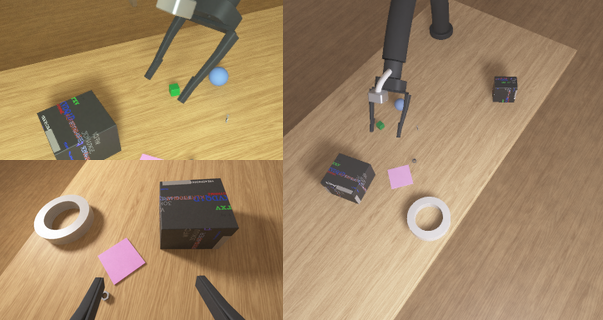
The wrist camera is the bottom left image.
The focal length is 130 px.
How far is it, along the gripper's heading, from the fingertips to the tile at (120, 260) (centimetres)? 11.6 cm
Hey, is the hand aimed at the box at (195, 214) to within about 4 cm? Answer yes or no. no
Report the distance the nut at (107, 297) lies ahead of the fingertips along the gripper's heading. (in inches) 2.7 in
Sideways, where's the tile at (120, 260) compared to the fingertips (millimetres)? 41 mm left
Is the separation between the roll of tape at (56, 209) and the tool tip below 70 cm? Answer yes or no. yes
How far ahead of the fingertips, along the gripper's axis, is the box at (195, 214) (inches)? 3.8 in
